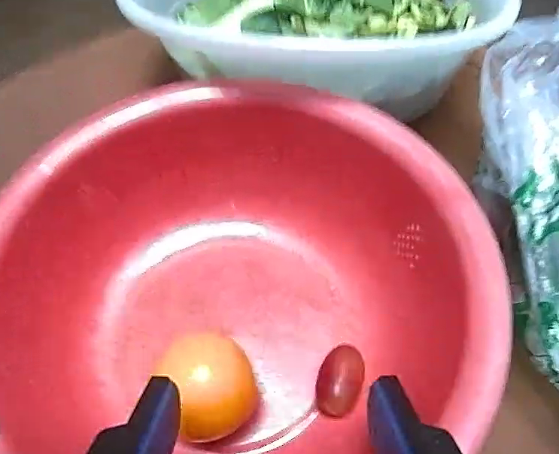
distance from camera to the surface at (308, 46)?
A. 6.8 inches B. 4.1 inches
A
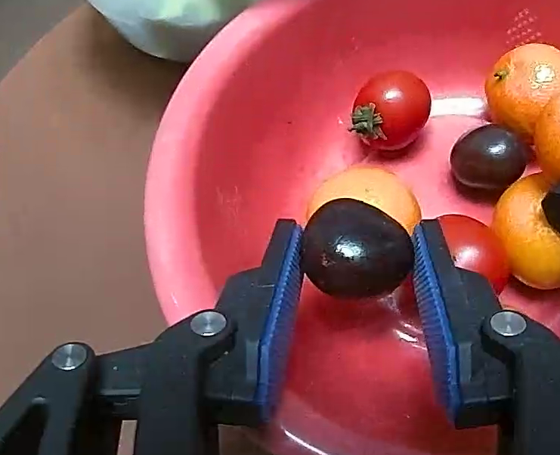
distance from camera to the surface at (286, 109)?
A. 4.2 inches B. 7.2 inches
B
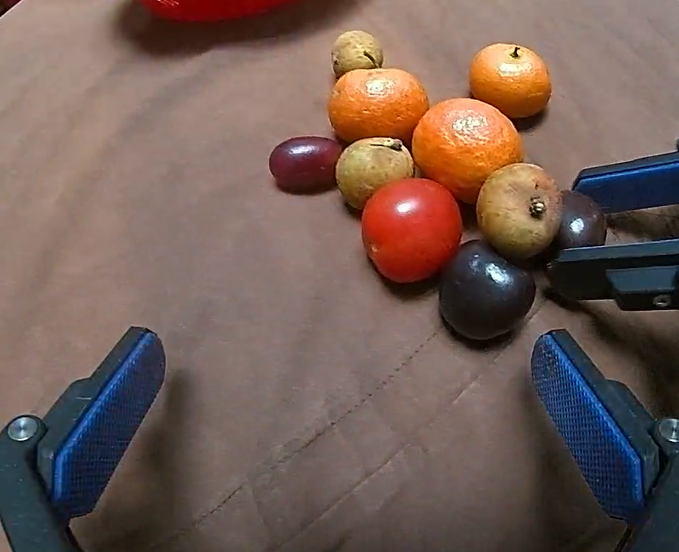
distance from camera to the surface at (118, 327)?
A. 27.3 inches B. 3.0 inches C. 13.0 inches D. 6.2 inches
D
